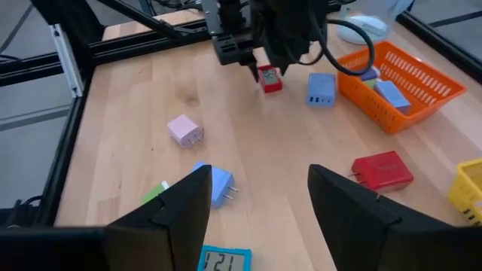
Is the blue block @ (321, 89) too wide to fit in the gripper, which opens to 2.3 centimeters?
Yes
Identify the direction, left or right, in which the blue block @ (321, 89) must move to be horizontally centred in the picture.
left
